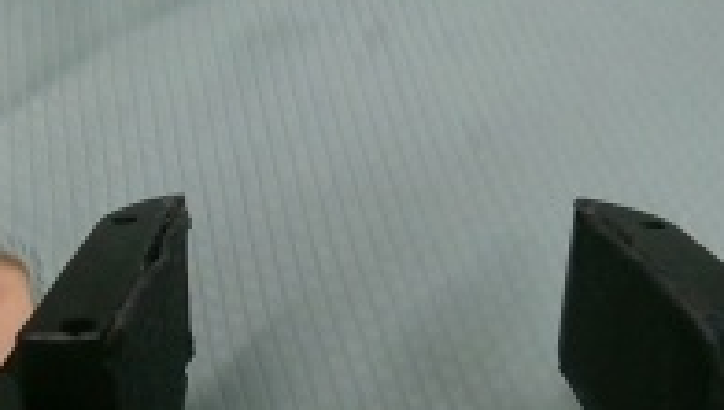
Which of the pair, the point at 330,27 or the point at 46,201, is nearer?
the point at 46,201

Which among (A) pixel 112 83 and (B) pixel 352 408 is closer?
(B) pixel 352 408

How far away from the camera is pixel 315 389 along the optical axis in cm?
11.7

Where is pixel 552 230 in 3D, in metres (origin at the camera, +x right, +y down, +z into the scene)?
(0.031, 0.004, 0.136)

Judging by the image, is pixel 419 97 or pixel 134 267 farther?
pixel 419 97

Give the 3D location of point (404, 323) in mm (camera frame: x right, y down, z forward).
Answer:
(6, 18, 124)

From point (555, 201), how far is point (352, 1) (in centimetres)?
5.6

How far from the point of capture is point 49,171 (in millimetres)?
131

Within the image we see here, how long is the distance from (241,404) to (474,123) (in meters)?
0.07

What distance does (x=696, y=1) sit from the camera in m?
0.17

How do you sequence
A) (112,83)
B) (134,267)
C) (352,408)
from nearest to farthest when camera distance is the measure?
(134,267) < (352,408) < (112,83)

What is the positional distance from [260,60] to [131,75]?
0.078ft

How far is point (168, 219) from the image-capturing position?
0.09 m

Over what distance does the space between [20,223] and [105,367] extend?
0.07 m

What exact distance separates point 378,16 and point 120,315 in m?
0.10

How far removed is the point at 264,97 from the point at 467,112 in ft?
0.12

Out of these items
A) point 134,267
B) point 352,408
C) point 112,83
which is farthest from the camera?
point 112,83

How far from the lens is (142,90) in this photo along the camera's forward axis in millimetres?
142

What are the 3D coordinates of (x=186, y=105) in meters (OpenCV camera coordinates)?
(-0.032, -0.018, 0.141)

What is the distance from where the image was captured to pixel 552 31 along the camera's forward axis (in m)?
0.16

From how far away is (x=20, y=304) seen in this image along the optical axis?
118 millimetres

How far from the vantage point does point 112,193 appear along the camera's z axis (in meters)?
0.13

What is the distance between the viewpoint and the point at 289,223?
131mm
